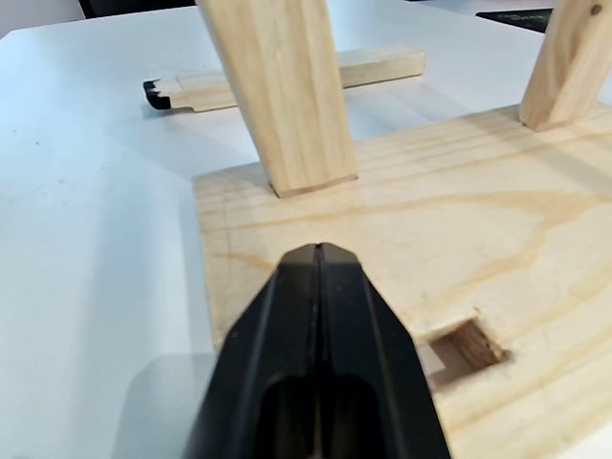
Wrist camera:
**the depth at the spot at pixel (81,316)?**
4.5 in

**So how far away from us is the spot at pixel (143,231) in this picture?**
5.7 in

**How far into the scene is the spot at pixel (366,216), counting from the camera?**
4.9 in

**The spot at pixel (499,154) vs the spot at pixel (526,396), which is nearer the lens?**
the spot at pixel (526,396)

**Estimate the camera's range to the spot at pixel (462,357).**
3.8 in

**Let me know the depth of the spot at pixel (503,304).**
3.7 in

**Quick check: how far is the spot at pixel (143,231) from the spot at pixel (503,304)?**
6.2 in

